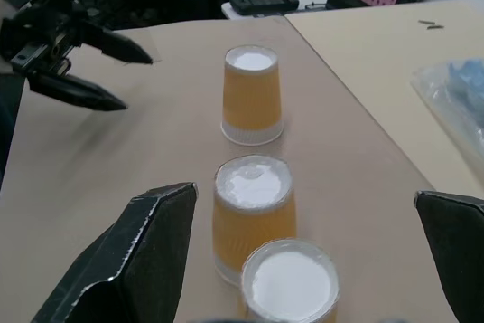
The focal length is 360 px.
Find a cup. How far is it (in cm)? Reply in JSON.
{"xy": [252, 123], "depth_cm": 37.1}
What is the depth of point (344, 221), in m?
0.333
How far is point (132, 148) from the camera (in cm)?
37.4
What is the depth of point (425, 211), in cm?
9.6
